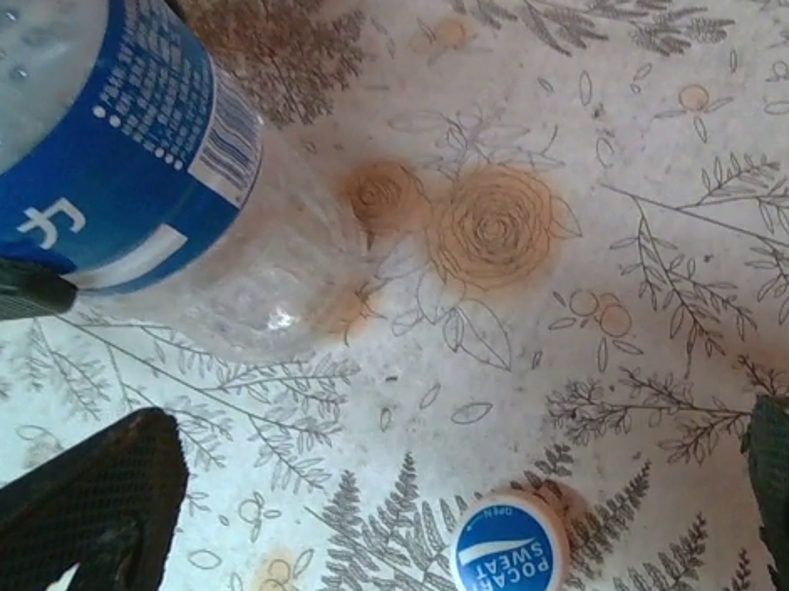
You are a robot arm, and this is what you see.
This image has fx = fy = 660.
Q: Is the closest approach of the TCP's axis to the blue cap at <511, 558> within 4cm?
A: nope
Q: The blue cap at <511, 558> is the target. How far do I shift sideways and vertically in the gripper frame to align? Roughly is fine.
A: right by 1cm and down by 8cm
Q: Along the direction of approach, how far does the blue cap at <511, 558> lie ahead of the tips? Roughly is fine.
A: 3cm
